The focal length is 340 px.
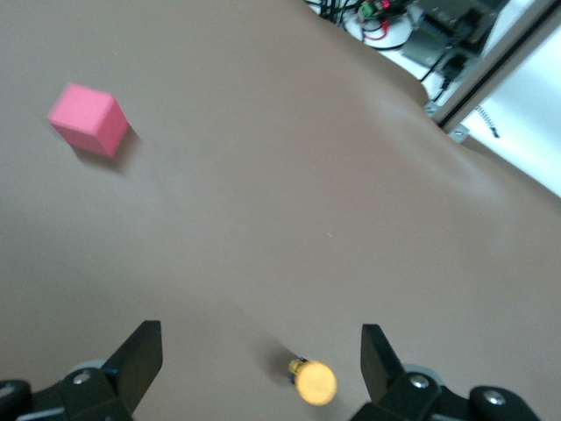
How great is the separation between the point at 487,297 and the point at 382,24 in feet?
1.583

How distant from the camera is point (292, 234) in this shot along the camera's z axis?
1.494 feet

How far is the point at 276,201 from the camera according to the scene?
468mm

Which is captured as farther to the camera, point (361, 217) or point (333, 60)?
point (333, 60)

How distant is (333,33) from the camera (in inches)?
22.80

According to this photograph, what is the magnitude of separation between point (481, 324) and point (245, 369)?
310 millimetres

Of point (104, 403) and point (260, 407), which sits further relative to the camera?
point (260, 407)

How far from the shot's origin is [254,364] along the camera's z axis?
39.9 cm

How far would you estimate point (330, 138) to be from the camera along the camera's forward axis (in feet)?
1.675

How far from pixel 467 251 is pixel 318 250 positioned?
213mm

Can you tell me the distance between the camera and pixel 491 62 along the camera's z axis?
424 mm

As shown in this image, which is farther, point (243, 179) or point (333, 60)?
point (333, 60)

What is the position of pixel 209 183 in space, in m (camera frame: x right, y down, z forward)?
(-0.102, -0.042, 0.466)

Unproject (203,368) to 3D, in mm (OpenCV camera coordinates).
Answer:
(-92, 179, 391)

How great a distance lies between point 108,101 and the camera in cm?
42.4

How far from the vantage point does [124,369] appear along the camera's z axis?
11.6cm

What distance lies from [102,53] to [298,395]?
1.828 ft

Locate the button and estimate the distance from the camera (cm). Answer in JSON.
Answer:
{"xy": [314, 382], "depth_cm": 32.3}
